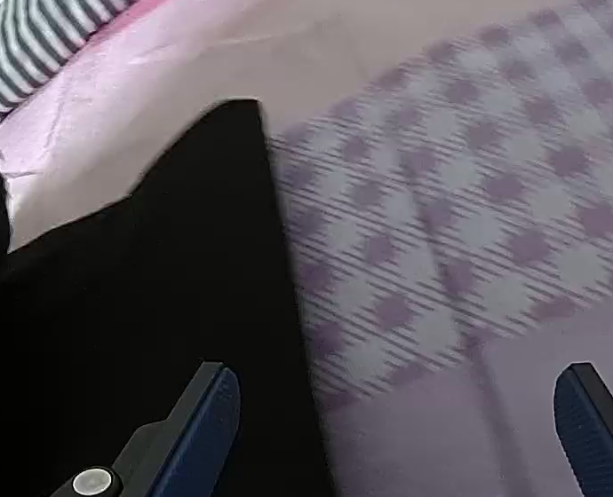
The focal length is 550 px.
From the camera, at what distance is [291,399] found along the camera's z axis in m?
0.166

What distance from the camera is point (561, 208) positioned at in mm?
169

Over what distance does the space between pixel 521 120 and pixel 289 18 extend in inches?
6.90

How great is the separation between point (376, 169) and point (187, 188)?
0.267 ft

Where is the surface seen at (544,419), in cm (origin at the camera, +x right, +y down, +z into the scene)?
(6.6, 5.0, 14.0)

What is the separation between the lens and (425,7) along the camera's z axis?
255 millimetres

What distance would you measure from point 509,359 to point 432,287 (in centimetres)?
3.7

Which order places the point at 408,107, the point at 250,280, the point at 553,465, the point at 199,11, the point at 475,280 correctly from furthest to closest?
the point at 199,11 → the point at 408,107 → the point at 250,280 → the point at 475,280 → the point at 553,465

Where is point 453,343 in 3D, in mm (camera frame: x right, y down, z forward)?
(45, 30, 166)

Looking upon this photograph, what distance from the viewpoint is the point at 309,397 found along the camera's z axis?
0.166m

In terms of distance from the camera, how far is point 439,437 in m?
0.154

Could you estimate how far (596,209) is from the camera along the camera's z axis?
0.162 metres

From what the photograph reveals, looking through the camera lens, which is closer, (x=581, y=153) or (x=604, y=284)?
(x=604, y=284)

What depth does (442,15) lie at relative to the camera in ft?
0.807

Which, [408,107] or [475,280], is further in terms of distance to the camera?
[408,107]

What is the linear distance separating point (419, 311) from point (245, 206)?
0.265 ft

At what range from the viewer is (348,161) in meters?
0.227

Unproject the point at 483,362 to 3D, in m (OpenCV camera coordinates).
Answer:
(0.053, 0.035, 0.158)

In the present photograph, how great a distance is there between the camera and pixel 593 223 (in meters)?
0.161

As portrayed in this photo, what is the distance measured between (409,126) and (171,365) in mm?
133

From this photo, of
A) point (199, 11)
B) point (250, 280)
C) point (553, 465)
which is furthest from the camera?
point (199, 11)

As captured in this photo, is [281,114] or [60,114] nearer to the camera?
[281,114]
